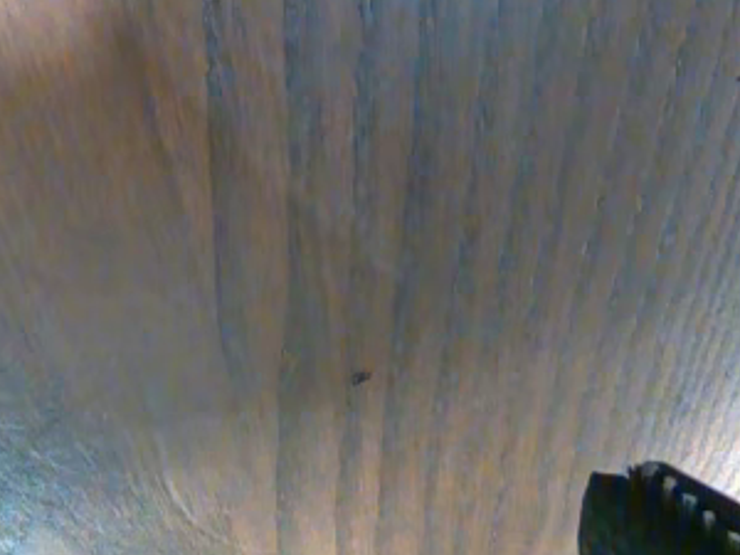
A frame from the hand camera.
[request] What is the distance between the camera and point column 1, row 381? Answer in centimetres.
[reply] 8.8 cm
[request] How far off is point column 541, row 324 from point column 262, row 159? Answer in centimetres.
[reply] 5.4 cm
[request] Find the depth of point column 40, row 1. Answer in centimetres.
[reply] 6.3 cm
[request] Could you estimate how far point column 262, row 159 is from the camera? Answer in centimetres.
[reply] 8.3 cm
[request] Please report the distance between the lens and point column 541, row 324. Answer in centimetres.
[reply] 12.0 cm
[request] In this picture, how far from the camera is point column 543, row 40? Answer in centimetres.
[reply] 8.8 cm
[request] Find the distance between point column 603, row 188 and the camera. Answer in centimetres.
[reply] 10.6 cm
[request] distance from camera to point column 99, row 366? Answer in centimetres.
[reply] 9.3 cm
